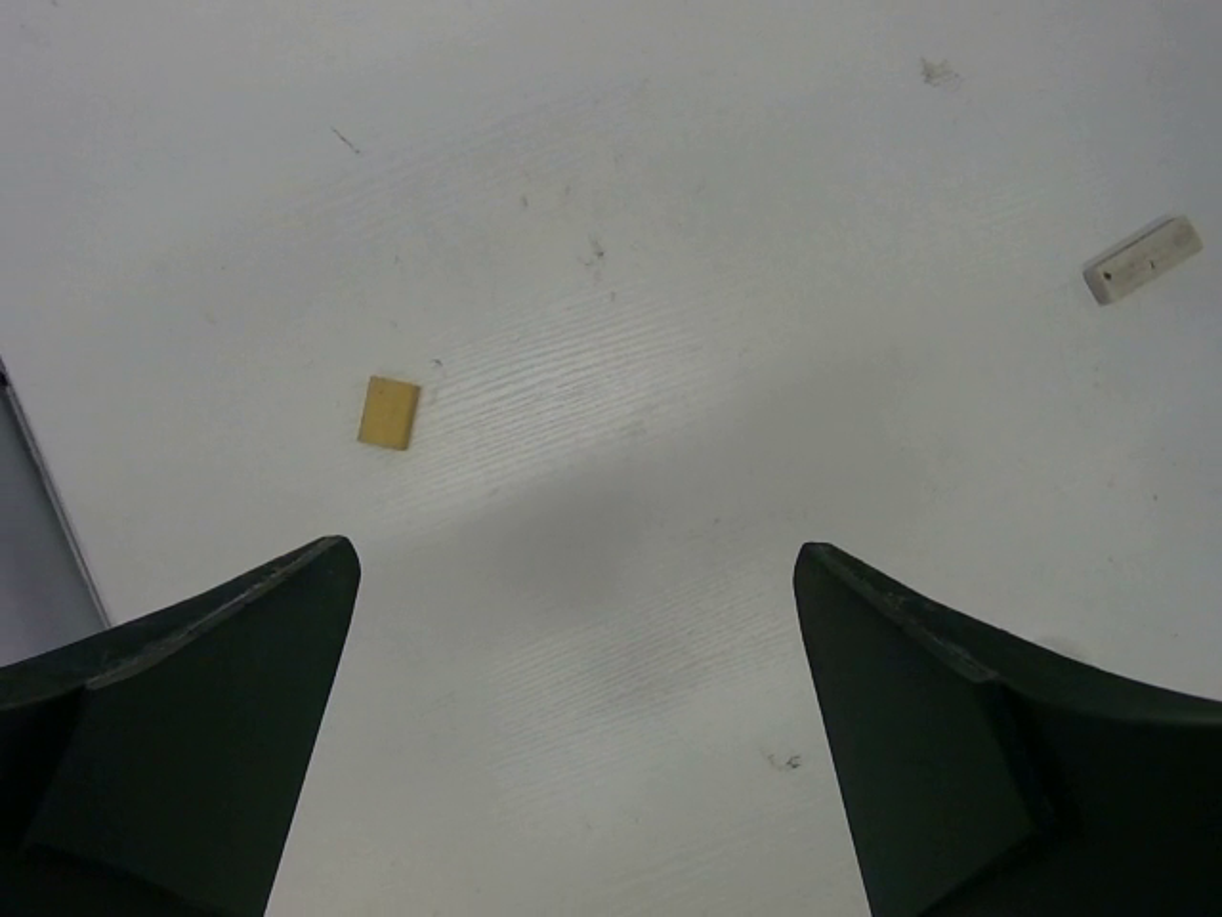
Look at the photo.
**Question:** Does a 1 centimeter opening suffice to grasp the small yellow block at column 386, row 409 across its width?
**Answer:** No

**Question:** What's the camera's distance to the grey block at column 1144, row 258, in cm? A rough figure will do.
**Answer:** 37 centimeters

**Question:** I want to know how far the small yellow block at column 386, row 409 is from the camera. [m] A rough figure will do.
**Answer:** 0.36 meters

